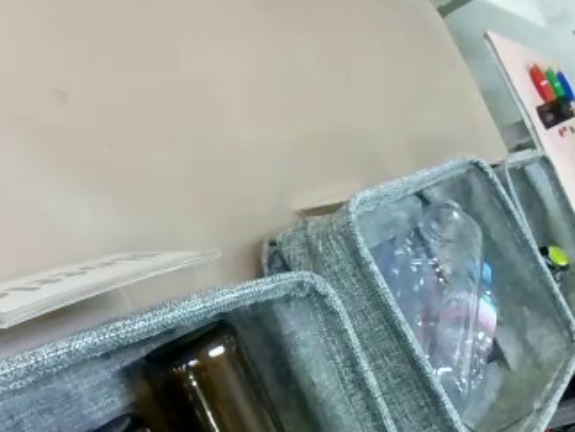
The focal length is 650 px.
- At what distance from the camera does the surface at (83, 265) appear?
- About 34.1 centimetres
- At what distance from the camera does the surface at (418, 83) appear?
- About 84.7 centimetres
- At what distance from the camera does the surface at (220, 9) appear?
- About 55.7 centimetres
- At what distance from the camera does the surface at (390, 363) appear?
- About 39.0 centimetres
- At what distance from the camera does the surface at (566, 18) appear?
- About 253.4 centimetres
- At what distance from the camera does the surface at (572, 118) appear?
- About 213.8 centimetres
